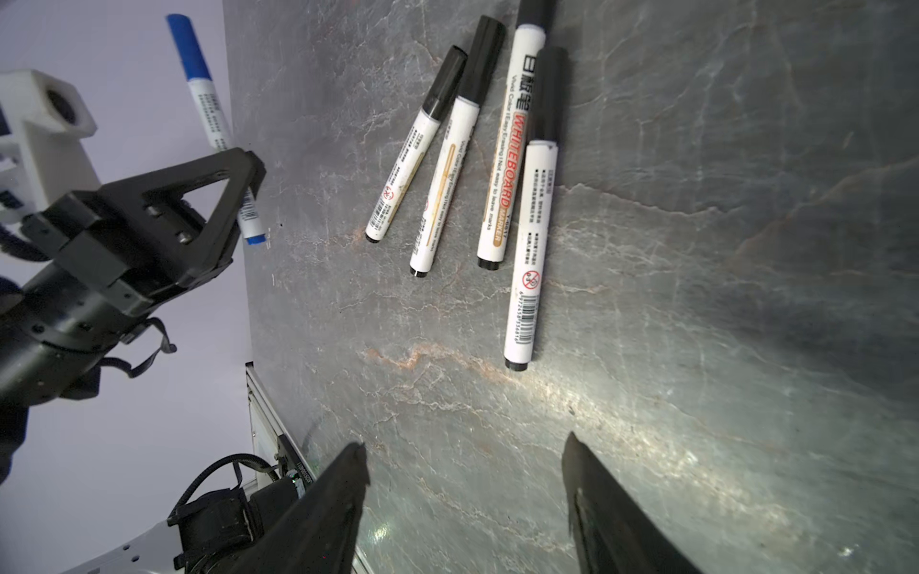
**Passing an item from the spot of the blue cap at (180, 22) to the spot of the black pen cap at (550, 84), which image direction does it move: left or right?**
right

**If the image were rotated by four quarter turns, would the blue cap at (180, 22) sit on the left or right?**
left

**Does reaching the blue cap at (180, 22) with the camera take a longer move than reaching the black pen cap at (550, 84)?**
yes

